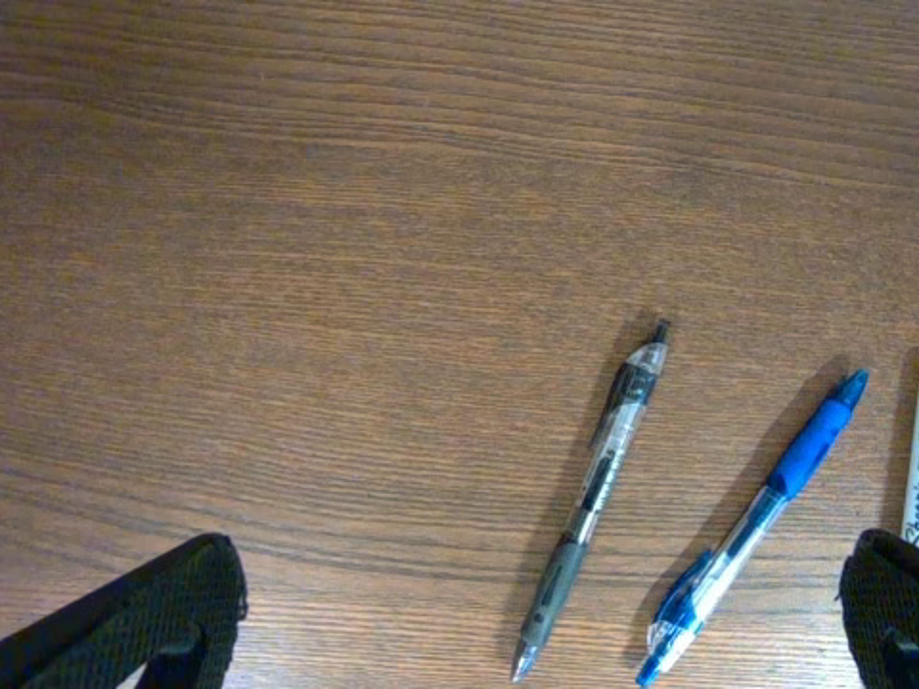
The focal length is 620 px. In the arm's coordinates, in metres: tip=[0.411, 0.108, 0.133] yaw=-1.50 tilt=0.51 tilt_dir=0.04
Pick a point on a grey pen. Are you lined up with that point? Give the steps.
Grey pen: at (638, 374)
Going straight down, the gripper lands at: (543, 454)
Gap right in the image ≈ 0.035 m
Gap up in the image ≈ 0.031 m
Image right, in the arm's axes = (cos(yaw), sin(yaw)) = (cos(-1.50), sin(-1.50)) = (0.071, -0.997)
Image up, in the arm's axes = (-sin(yaw), cos(yaw)) = (0.997, 0.071)
Move = gap right × image right + gap up × image up = 0.035 × (0.071, -0.997) + 0.031 × (0.997, 0.071) = (0.033, -0.033) m
New position = tip + move = (0.411, 0.108) + (0.033, -0.033) = (0.444, 0.075) m
Distance to move = √(0.033² + (-0.033)²) = 0.047 m
Lined up (within 0.02 m)? 0.047 ≥ 0.02, so no
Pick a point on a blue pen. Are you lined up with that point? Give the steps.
Blue pen: at (701, 584)
Going straight down, the gripper lands at: (543, 454)
Gap right in the image ≈ 0.060 m
Gap up in the image ≈ -0.047 m
Image right, in the arm's axes = (cos(yaw), sin(yaw)) = (cos(-1.50), sin(-1.50)) = (0.071, -0.997)
Image up, in the arm's axes = (-sin(yaw), cos(yaw)) = (0.997, 0.071)
Move = gap right × image right + gap up × image up = 0.060 × (0.071, -0.997) + (-0.047) × (0.997, 0.071) = (-0.043, -0.063) m
New position = tip + move = (0.411, 0.108) + (-0.043, -0.063) = (0.368, 0.045) m
Distance to move = √((-0.043)² + (-0.063)²) = 0.076 m
Lined up (within 0.02 m)? 0.076 ≥ 0.02, so no
